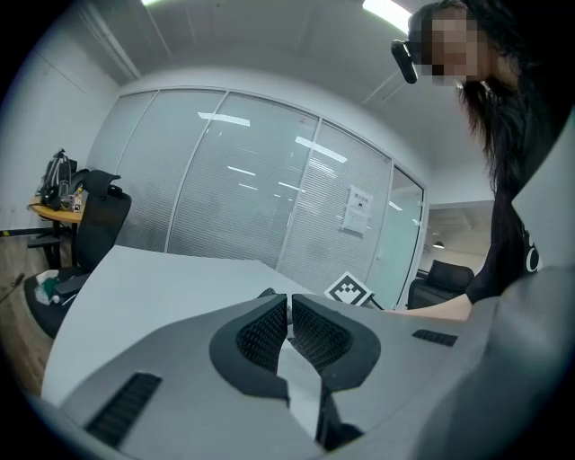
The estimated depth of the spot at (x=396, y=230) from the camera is 1.5 meters.
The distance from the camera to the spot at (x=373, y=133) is 1.4 meters.
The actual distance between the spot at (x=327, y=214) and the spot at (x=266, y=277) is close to 0.8 meters.
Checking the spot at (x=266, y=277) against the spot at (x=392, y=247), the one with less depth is the spot at (x=266, y=277).
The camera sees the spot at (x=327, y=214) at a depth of 1.3 meters.
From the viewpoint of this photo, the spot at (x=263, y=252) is 1.2 meters away.
